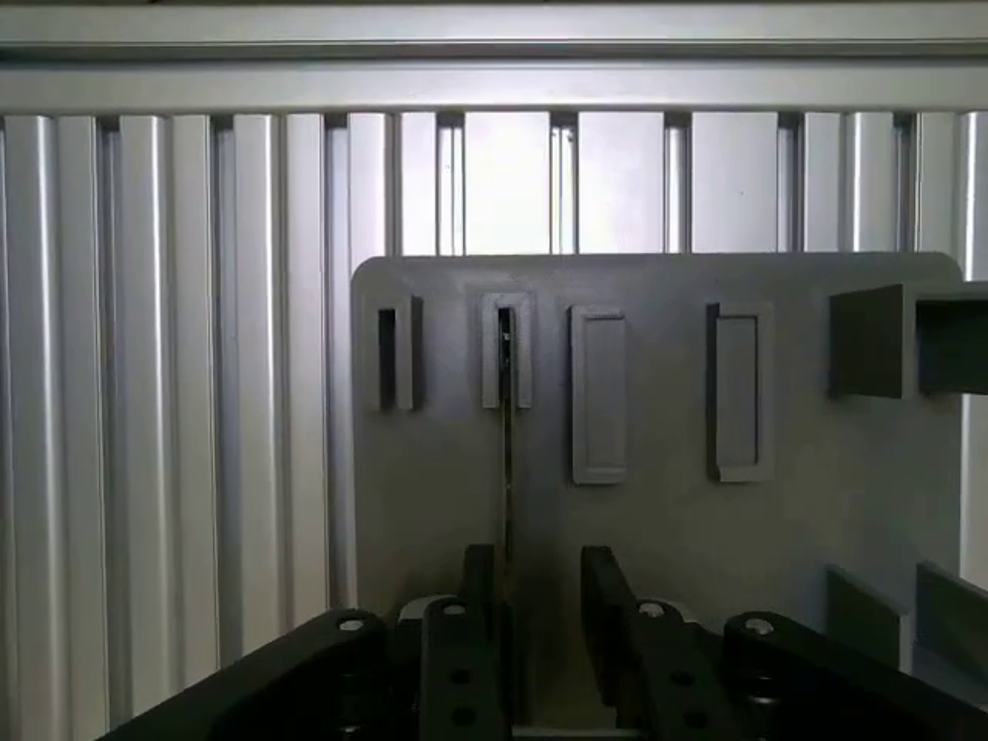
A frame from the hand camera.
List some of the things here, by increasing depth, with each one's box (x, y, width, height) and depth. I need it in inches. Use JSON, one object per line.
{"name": "gray plastic board", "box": [354, 253, 606, 471], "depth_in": 8.0}
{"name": "thin metal strip", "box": [0, 60, 988, 54], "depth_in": 8.3}
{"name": "thin metal strip", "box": [841, 113, 56, 139], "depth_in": 8.3}
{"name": "thin metal strip", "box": [692, 113, 86, 140], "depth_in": 8.3}
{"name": "thin metal strip", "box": [233, 114, 56, 539], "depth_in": 8.3}
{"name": "thin metal strip", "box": [803, 113, 40, 139], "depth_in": 8.3}
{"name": "thin metal strip", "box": [914, 113, 48, 148], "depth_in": 8.3}
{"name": "thin metal strip", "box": [577, 113, 88, 140], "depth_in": 8.3}
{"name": "thin metal strip", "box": [398, 111, 40, 145], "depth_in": 8.3}
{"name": "thin metal strip", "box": [465, 113, 85, 142], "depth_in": 8.3}
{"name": "thin metal strip", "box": [171, 116, 48, 571], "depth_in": 8.4}
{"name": "thin metal strip", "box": [327, 114, 67, 493], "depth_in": 8.4}
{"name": "thin metal strip", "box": [114, 117, 65, 598], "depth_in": 8.4}
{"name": "thin metal strip", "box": [57, 117, 51, 621], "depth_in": 8.4}
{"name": "thin metal strip", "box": [286, 114, 44, 513], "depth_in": 8.4}
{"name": "thin metal strip", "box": [5, 117, 66, 624], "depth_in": 8.4}

